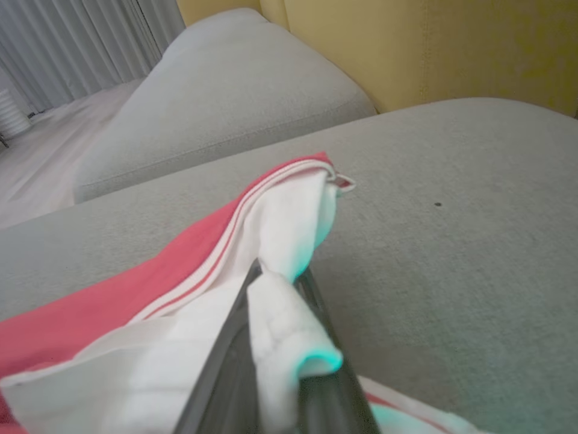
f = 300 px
What's the depth of the point at x=485, y=272 in this frame? In cm, please. ~15.2 cm
How much distance lies between the point at x=192, y=141 and the point at x=97, y=331, point to point? In cm, please. ~38.8 cm
Tell me if the point at x=192, y=141 is farther away than the point at x=30, y=148. no
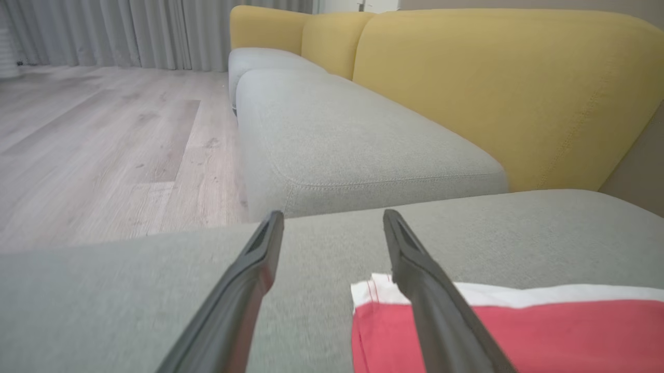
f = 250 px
What's the depth of the point at x=135, y=102 in this frame? In cm, please. ~166.1 cm
How much distance lies between the point at x=113, y=30 and the point at x=476, y=209, point to point? In cm, please. ~362.4 cm
Tell me if the point at x=211, y=42 is farther away than the point at x=77, y=143. yes
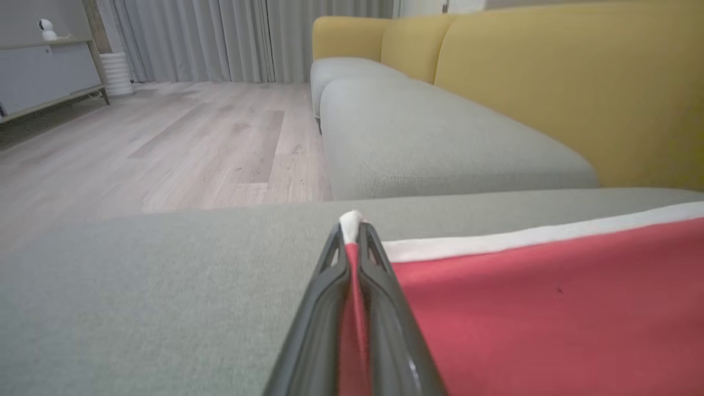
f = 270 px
What's the depth of the point at x=402, y=117 in this frame? In cm, please. ~69.5 cm
How much distance lies between the point at x=115, y=106 and the point at x=108, y=131, point to point? In cm, please. ~72.9 cm
Tell me if the point at x=158, y=325 is farther away than the point at x=334, y=36. no
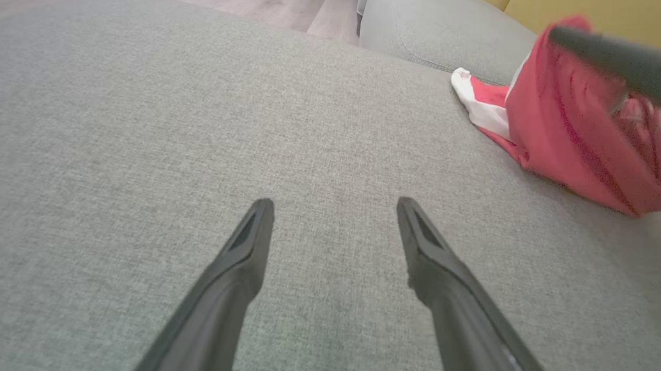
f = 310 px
What's the depth of the point at x=397, y=148 in this frame? In cm, please. ~21.5 cm
How much distance lies between the point at x=561, y=167 and the point at x=44, y=35, point to point? In cm, please. ~40.4 cm
